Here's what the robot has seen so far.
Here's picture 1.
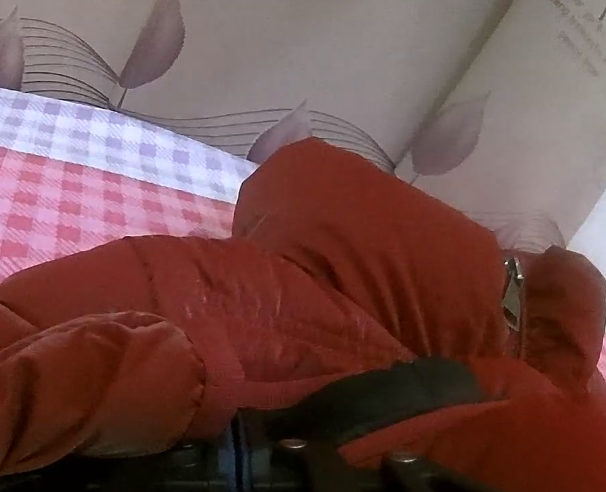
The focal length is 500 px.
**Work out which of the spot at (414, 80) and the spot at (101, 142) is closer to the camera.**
The spot at (101, 142)

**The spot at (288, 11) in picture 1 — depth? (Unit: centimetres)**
Around 34.7 centimetres

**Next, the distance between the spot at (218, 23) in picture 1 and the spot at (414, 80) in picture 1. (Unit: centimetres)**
Around 16.7 centimetres

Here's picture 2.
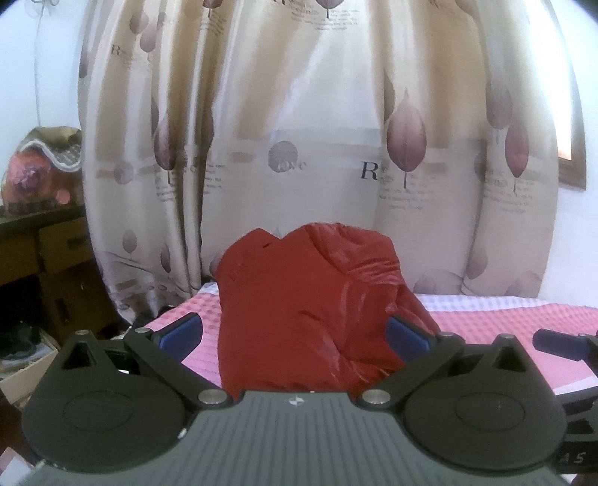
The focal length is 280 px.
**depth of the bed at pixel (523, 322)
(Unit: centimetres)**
Around 45.0 centimetres

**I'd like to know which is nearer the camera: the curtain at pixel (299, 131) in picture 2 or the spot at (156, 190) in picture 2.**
The curtain at pixel (299, 131) in picture 2

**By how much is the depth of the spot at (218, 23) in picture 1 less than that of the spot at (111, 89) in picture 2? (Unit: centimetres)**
24.8 centimetres

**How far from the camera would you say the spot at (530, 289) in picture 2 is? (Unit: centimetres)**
Around 51.3 centimetres

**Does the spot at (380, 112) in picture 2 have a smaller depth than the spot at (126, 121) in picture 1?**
No

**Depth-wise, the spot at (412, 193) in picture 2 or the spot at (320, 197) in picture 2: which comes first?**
The spot at (412, 193) in picture 2

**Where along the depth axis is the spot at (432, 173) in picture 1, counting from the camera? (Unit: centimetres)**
Around 44.9 centimetres

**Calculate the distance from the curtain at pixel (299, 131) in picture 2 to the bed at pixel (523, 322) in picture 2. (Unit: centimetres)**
Around 66.7 centimetres

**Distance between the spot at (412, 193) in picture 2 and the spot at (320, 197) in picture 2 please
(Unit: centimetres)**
Around 20.7 centimetres

